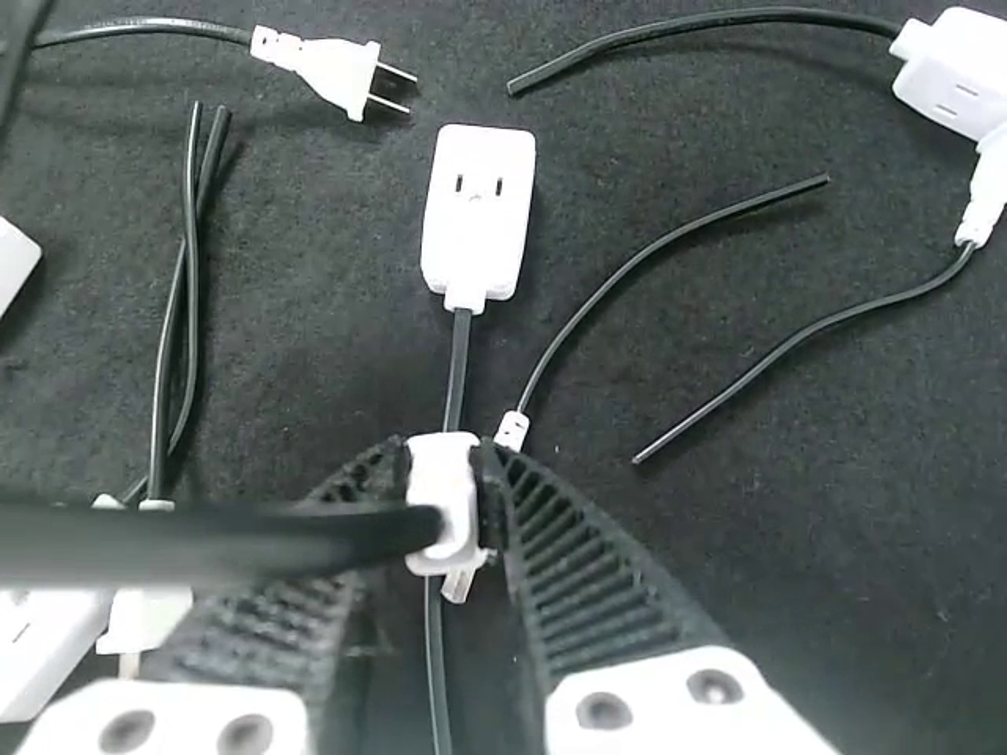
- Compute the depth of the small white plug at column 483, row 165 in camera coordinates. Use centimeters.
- The small white plug at column 483, row 165 sits about 20.9 centimeters away.
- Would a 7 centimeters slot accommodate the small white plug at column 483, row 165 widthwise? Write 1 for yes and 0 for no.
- 1
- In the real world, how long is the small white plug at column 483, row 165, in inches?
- My estimate is 2.2 inches.
